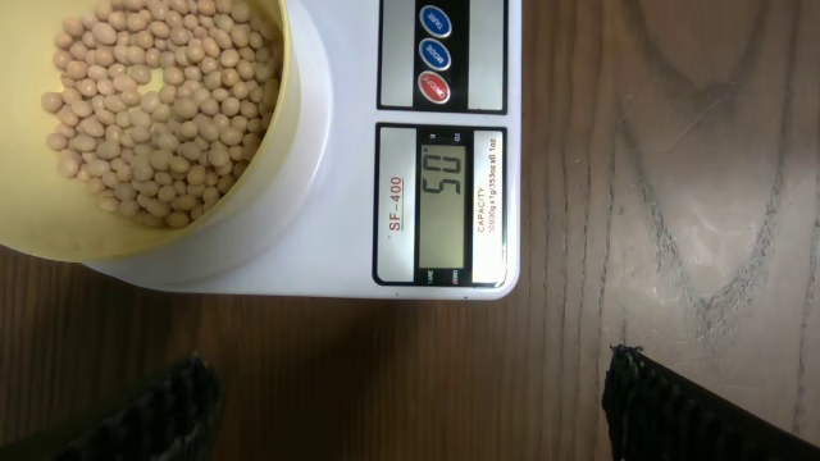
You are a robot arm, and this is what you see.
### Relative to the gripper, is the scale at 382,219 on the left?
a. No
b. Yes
b

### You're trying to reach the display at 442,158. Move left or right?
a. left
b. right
b

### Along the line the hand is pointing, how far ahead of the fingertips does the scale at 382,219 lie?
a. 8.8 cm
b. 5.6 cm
a

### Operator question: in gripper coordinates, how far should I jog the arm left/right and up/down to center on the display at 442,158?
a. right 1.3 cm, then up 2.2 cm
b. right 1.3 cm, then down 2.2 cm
a

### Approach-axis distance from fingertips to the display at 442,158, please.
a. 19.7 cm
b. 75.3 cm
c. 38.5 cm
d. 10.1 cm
d

